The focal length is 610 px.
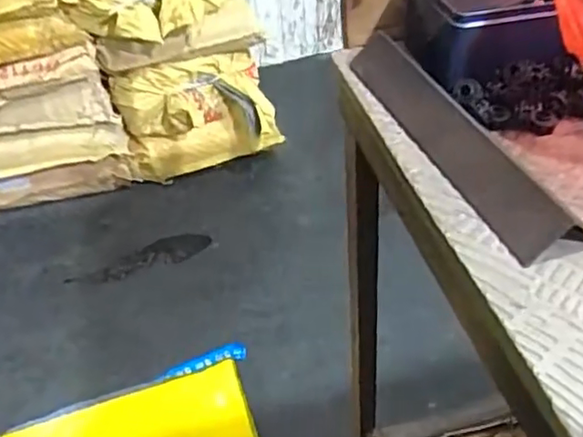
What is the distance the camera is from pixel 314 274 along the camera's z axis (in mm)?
1420

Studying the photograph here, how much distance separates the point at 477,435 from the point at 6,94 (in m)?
1.302

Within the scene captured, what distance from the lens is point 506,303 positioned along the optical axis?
0.298m

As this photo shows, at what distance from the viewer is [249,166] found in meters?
1.827

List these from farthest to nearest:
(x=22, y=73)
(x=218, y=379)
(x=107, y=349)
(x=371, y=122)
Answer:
1. (x=22, y=73)
2. (x=107, y=349)
3. (x=218, y=379)
4. (x=371, y=122)

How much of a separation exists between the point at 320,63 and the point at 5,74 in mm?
1266

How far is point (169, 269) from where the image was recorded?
56.36 inches

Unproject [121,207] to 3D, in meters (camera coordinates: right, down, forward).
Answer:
(-0.477, -0.031, 1.745)

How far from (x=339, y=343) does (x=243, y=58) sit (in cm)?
87.8

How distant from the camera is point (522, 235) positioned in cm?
32.0

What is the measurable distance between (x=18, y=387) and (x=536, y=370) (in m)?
1.268

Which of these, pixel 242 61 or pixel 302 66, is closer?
pixel 242 61

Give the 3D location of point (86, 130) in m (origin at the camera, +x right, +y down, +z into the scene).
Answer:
(-0.540, -0.235, 1.642)

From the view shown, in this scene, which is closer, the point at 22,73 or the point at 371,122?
the point at 371,122

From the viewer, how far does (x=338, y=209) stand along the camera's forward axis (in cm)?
156.7

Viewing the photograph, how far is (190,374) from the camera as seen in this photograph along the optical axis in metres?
1.185

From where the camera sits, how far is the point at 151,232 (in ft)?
5.554

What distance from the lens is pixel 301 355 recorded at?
48.14 inches

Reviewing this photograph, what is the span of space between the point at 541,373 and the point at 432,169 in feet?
0.509

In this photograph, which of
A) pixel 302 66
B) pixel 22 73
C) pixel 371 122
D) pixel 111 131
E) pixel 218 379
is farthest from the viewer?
pixel 302 66

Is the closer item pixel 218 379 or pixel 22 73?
pixel 218 379

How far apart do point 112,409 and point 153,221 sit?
64.8 centimetres

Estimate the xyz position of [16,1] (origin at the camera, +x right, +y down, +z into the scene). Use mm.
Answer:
(-644, -511, 1465)
